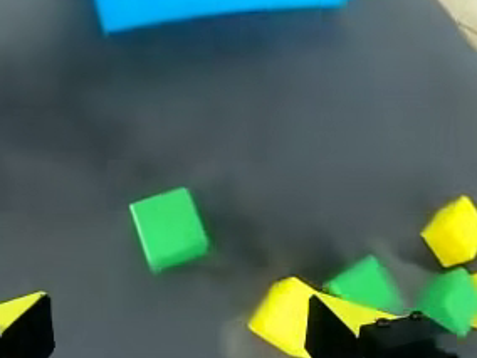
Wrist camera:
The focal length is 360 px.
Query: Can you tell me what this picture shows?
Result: It shows green and yellow blocks on a dark surface, with part of a blue object at the top and gripper fingers at the bottom edge.
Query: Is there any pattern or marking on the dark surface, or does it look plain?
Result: The dark surface looks plain, with no clear pattern on it.
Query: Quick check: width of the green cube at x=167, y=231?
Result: About 3.0 cm across.
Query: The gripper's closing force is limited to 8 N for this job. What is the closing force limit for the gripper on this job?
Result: The gripper's closing force is limited to 8 N.
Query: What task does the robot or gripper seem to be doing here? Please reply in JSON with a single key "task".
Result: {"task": "picking up or sorting colored blocks"}
